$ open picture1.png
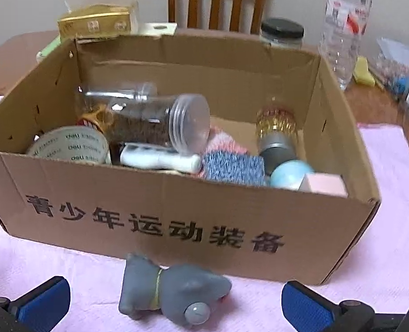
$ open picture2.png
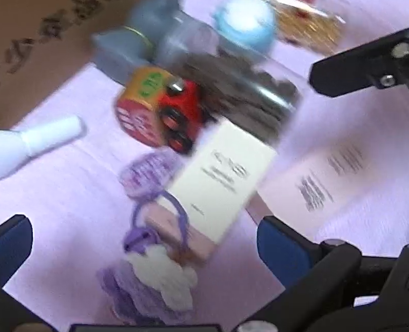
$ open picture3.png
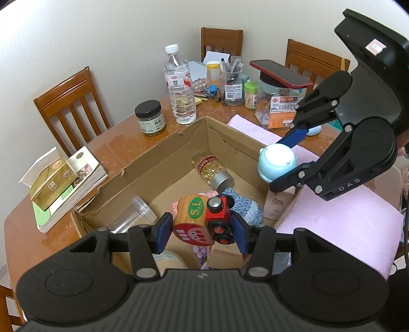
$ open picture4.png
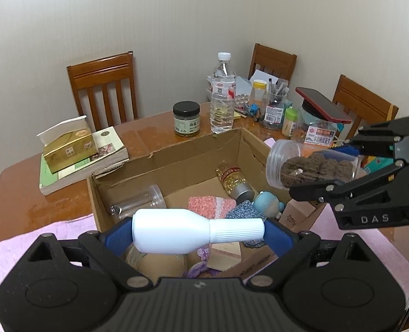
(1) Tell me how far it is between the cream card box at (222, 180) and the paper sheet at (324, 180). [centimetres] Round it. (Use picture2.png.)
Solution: About 6 cm.
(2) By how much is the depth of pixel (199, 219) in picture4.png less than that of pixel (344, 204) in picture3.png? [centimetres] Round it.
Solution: 16 cm.
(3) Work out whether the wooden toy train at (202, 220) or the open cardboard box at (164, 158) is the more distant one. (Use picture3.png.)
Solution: The open cardboard box.
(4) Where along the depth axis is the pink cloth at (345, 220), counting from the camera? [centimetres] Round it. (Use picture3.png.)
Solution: About 28 cm.
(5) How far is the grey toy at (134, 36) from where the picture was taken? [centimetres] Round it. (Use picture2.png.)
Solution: About 24 cm.
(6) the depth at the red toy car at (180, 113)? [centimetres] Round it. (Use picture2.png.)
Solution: About 21 cm.
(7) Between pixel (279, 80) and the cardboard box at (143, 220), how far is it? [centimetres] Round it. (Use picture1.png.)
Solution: About 24 cm.
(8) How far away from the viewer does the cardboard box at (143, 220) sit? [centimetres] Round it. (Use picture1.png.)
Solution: About 22 cm.
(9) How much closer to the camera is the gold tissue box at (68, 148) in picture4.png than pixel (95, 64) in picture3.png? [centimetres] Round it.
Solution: 48 cm.
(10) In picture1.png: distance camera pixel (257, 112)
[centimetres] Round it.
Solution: About 40 cm.
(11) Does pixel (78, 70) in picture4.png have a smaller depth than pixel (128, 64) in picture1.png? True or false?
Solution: False.
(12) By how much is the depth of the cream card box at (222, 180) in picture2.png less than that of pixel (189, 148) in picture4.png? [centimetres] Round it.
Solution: 16 cm.
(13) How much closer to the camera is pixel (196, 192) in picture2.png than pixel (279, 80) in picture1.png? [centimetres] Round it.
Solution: 16 cm.
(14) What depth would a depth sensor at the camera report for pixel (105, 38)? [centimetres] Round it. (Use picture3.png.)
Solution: About 82 cm.
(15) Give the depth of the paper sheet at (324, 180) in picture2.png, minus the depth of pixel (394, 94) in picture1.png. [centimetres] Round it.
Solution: -31 cm.
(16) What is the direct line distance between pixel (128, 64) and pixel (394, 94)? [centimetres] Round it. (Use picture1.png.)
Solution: About 46 cm.
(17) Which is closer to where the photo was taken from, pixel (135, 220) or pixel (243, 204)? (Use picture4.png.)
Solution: Pixel (135, 220).
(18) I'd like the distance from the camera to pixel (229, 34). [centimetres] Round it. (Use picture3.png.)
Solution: About 103 cm.
